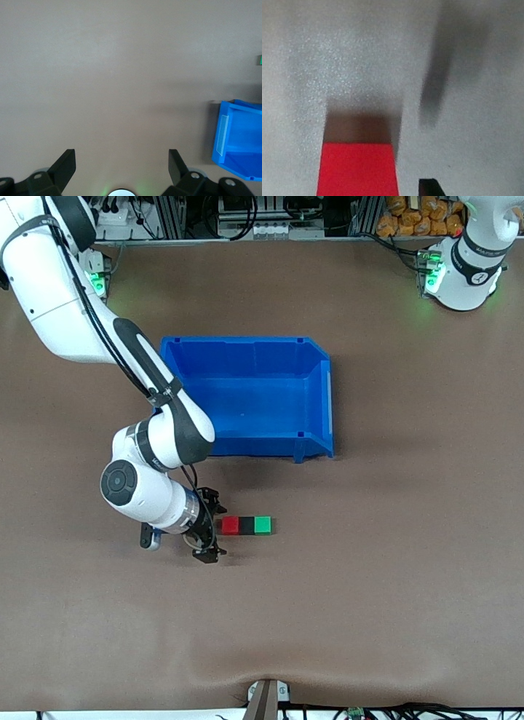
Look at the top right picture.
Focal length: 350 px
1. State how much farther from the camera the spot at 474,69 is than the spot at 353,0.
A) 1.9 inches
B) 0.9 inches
B) 0.9 inches
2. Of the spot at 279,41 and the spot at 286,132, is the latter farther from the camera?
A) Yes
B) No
A) Yes
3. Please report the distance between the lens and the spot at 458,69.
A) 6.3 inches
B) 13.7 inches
A) 6.3 inches
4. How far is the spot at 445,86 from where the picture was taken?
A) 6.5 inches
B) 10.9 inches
A) 6.5 inches
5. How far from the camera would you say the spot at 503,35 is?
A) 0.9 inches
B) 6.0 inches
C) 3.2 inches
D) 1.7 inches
B) 6.0 inches
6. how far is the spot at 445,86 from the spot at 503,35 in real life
1.3 inches.
